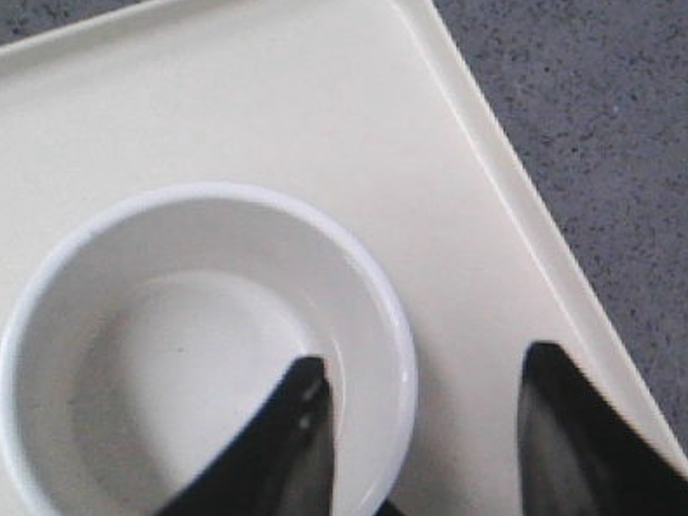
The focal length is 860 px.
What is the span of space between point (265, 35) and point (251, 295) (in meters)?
0.10

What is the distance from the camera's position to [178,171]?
0.30m

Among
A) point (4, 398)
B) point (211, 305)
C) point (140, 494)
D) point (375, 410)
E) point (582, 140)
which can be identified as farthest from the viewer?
point (582, 140)

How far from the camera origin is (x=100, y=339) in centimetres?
27.4

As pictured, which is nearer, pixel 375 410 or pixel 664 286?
pixel 375 410

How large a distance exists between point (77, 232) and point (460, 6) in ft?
0.65

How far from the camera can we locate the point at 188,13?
0.30m

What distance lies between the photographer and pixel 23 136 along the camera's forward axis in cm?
28.9

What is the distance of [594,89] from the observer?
34.7cm

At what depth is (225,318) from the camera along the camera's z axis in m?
0.29

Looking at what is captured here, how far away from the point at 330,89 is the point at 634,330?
14.9 cm

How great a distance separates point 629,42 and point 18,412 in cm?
28.0

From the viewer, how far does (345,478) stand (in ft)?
0.71

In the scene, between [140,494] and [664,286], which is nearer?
[140,494]

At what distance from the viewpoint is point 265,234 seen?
0.748 ft

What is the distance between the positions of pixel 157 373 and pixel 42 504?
88 mm

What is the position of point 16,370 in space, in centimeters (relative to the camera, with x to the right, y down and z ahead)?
(-7.0, 2.4, 19.6)

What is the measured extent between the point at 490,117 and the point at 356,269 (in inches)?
4.97

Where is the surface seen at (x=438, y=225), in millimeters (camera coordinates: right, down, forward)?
(35, -12, 315)

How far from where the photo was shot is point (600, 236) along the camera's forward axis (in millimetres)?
333

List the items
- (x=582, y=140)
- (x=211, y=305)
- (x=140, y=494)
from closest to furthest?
(x=140, y=494)
(x=211, y=305)
(x=582, y=140)

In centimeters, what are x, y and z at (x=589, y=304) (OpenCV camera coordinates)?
(9.0, 1.7, 31.2)

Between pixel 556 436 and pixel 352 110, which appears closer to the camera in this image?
pixel 556 436
